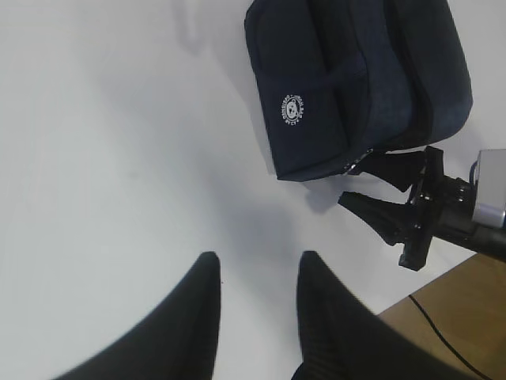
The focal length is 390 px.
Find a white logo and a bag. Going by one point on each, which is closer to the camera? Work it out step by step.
White logo: at (292, 107), depth ≈ 39.4 cm
Bag: at (360, 77), depth ≈ 30.5 cm
Compare the depths: 30.5 < 39.4
Closer to the camera: bag
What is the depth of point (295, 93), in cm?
38.6
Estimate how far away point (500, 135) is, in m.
0.589
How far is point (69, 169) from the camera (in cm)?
40.9
